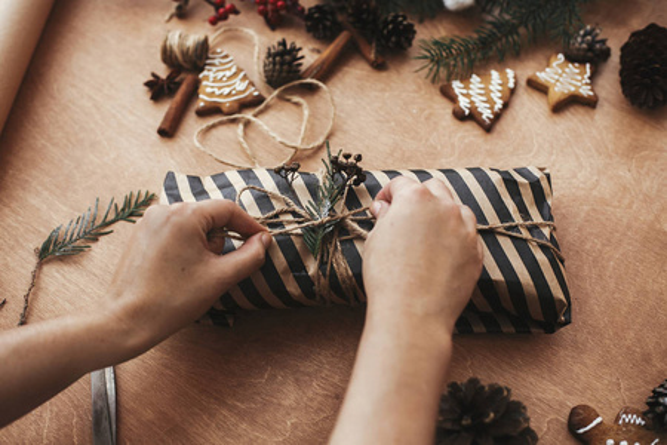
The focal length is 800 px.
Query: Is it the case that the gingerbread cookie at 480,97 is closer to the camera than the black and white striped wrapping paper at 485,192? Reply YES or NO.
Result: NO
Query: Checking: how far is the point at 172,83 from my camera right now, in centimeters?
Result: Estimated at 73.6 centimeters.
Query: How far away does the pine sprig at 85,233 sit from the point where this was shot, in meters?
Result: Roughly 0.661 meters from the viewpoint.
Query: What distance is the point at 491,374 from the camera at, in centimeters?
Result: That's 61.4 centimeters.
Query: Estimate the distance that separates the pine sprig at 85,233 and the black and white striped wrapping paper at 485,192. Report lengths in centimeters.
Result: Around 32.7 centimeters.
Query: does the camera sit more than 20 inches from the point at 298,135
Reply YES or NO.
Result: YES
